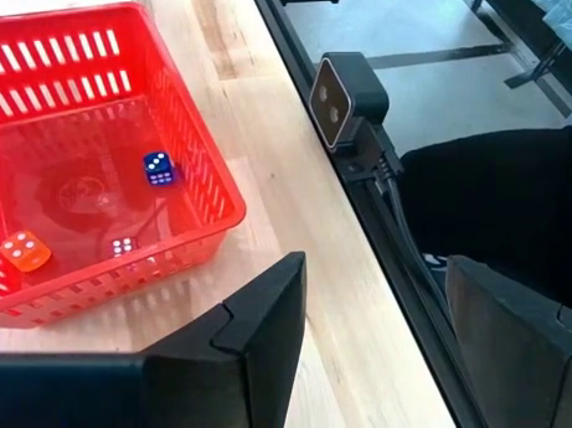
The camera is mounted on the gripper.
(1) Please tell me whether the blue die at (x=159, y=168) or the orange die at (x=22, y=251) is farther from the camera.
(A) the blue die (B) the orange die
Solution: (A) the blue die
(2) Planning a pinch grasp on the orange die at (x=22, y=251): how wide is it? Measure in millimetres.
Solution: 19 millimetres
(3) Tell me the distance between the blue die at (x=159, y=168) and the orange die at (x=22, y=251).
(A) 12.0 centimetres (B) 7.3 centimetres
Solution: (B) 7.3 centimetres
